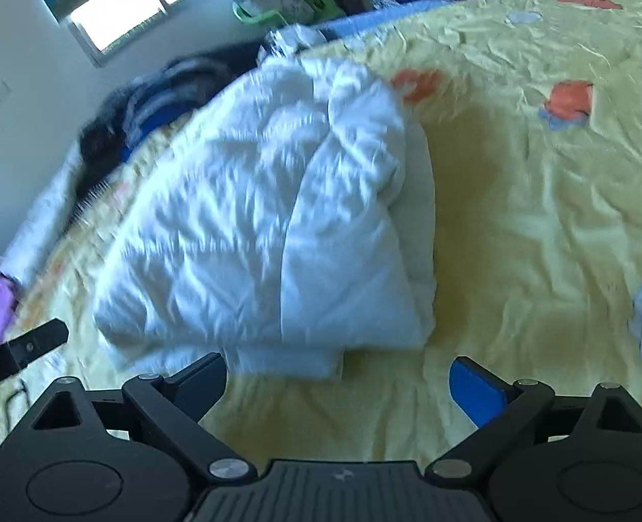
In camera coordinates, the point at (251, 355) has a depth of 0.215 meters.
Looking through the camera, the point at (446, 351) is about 0.188 meters away.
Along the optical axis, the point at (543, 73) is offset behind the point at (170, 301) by 0.112 meters.
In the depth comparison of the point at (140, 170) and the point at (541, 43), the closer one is the point at (541, 43).
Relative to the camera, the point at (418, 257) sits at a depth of 0.211 meters.
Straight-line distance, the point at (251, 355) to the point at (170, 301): 0.057 meters.
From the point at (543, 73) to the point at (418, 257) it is 0.288 meters.
